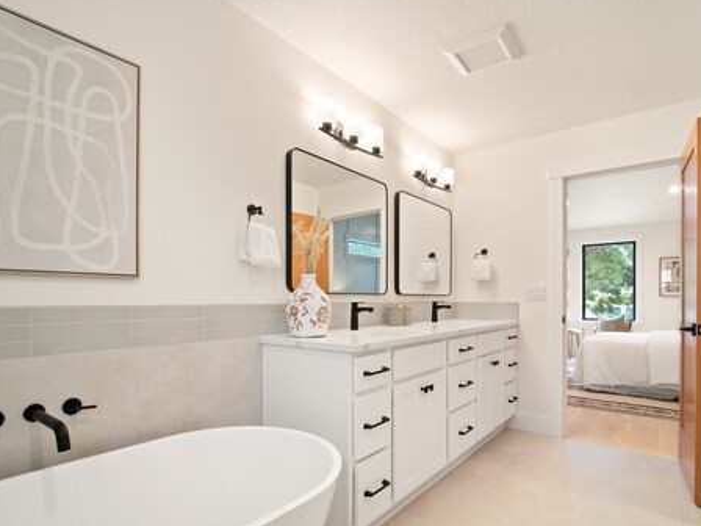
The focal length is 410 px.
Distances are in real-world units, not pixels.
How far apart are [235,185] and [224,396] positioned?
958 millimetres

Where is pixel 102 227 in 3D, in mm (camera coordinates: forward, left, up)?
(1456, 879, 121)

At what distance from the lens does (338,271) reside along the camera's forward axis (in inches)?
97.2

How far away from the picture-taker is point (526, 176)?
348 cm

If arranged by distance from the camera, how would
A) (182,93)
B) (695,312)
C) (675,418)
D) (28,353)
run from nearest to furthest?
(28,353) → (182,93) → (695,312) → (675,418)

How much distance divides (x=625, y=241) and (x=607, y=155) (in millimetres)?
4904

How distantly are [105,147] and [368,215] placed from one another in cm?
160

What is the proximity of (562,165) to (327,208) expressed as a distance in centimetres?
208

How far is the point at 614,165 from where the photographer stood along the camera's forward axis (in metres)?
3.11

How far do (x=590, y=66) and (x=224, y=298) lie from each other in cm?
242

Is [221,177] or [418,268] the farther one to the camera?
[418,268]

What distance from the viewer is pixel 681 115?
9.55ft

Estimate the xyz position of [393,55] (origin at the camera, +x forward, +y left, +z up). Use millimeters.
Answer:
(2378, -237, 1147)

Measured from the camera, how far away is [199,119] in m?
1.80

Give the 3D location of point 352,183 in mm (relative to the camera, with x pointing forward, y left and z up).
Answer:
(2610, -11, 486)

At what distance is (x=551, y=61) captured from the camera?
242 cm

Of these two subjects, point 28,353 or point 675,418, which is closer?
point 28,353

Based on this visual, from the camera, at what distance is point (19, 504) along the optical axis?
1.06 metres

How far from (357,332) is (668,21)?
7.10ft

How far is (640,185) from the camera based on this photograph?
4956 mm

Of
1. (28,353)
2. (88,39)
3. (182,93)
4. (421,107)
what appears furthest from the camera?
(421,107)

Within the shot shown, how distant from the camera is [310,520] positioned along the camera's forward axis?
3.48 feet

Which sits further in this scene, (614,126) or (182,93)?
(614,126)
